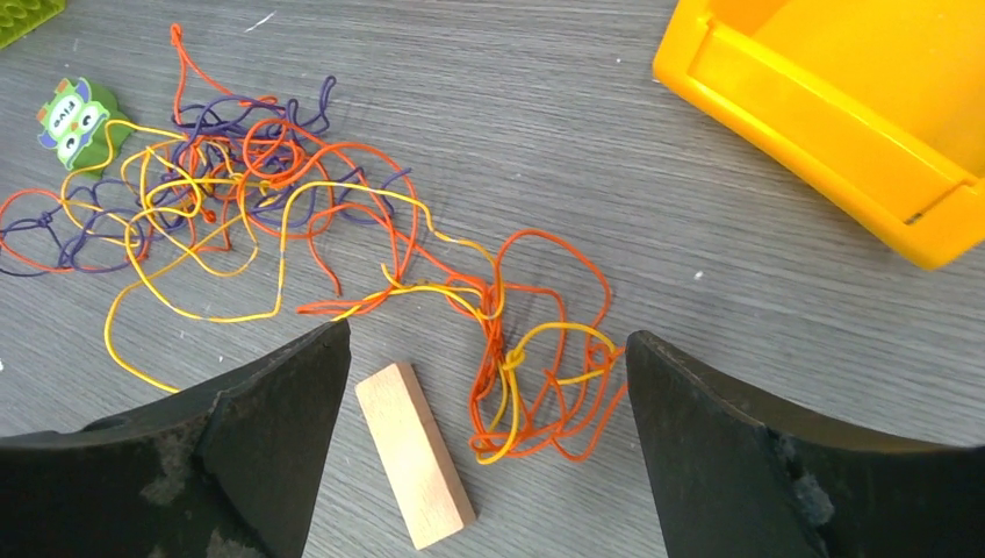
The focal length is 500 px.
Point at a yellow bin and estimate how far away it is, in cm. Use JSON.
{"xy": [867, 130], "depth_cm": 15.4}
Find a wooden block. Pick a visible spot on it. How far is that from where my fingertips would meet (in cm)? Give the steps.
Where the fingertips would meet: at (485, 337), depth ~ 14.9 cm
Wooden block: at (429, 491), depth ~ 20.8 cm
Forward = object depth - fingertip depth = 20.8 - 14.9 = 5.9 cm
Right of the fingertips ~ -2.4 cm
Down from the fingertips ~ 7.0 cm
Distance = sqrt(forward**2 + right**2 + down**2) = sqrt(5.9**2 + (-2.4)**2 + 7.0**2) = 9.5 cm
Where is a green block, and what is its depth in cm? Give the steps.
Position in the image: (73, 116)
Edges: (55, 151), (112, 94)
Apparent span = sqrt((112 - 55)**2 + (151 - 94)**2) = 81 px
Actual span ~ 5.3 cm
Distance = focal length * actual span / apparent span = 500 * 5.3 / 81 = 32.7 cm
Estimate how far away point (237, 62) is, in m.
0.321
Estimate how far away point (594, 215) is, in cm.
22.3
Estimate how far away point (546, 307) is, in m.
0.222
